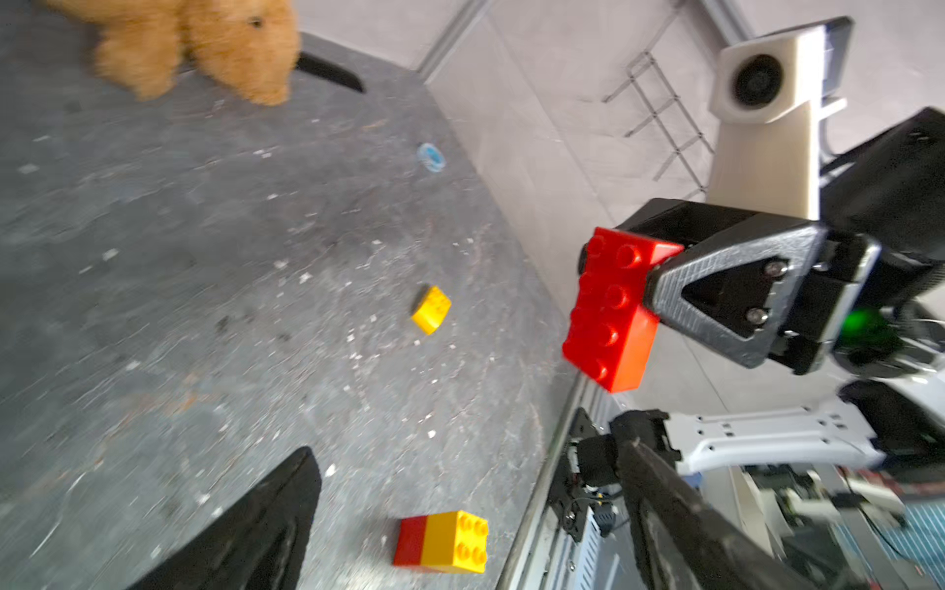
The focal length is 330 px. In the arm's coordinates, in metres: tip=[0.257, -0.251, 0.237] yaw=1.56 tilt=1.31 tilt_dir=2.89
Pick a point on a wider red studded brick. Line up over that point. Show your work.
Wider red studded brick: at (612, 335)
Going straight down, the gripper lands at: (243, 547)
Offset right in the picture: about 0.045 m
Offset up in the picture: about 0.046 m
Picture right, in the arm's axes = (cos(yaw), sin(yaw)) = (cos(1.56), sin(1.56)) = (0.011, 1.000)
Picture up, in the arm's axes = (-sin(yaw), cos(yaw)) = (-1.000, 0.011)
Move = offset right * picture right + offset up * picture up = 0.045 * (0.011, 1.000) + 0.046 * (-1.000, 0.011) = (-0.046, 0.046) m
New position = tip + move = (0.257, -0.251) + (-0.046, 0.046) = (0.211, -0.205) m
Length of the move = sqrt((-0.046)^2 + 0.046^2) = 0.065 m
Lined up to begin with (within 0.02 m)? 0.065 >= 0.02, so no
